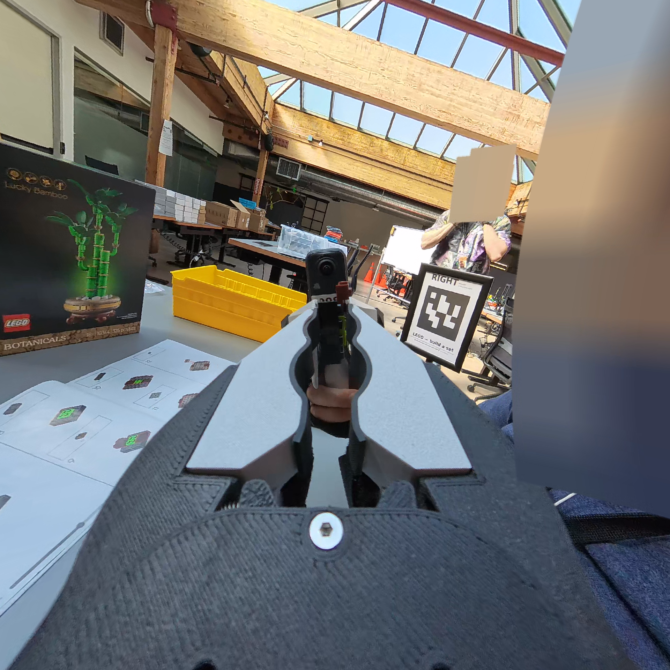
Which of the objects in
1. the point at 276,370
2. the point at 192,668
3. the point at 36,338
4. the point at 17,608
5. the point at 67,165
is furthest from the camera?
the point at 36,338

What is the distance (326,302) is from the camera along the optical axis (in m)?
0.144

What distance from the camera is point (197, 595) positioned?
4.3 cm

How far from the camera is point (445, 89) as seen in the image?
3.687 m

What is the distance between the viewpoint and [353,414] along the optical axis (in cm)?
7.7

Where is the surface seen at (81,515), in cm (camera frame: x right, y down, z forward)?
(-21.2, 15.1, 23.5)

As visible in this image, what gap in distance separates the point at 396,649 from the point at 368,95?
4.940m

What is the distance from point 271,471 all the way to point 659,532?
0.801 ft

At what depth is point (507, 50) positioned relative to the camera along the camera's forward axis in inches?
175.89

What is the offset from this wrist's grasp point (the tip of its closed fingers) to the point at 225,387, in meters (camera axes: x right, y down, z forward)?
(-0.033, 0.030, -0.066)

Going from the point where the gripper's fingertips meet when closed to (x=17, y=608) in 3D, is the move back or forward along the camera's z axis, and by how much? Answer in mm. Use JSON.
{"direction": "forward", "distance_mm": 26}

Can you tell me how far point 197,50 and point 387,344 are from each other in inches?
231.61

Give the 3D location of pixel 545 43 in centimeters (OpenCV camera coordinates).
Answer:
(323.1, -446.5, 430.5)

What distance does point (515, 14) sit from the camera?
4116 mm

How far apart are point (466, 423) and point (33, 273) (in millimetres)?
529

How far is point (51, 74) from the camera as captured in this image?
12.131ft

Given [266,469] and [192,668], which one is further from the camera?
[266,469]

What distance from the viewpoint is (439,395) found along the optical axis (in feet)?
0.272

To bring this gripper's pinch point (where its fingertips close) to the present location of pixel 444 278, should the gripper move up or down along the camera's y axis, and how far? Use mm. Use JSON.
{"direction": "up", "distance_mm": 170}

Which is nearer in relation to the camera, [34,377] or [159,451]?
[159,451]

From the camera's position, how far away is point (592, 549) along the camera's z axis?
0.579ft

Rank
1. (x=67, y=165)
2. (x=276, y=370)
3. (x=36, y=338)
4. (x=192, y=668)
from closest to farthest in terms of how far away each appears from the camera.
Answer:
(x=192, y=668) → (x=276, y=370) → (x=67, y=165) → (x=36, y=338)

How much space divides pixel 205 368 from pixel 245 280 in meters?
0.388

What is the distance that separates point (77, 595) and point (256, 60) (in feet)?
17.361

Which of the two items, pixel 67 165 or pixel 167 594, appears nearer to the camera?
pixel 167 594

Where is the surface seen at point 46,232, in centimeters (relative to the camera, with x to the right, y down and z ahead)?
(-37.1, -13.2, 36.2)

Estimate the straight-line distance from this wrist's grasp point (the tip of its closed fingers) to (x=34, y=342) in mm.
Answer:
493
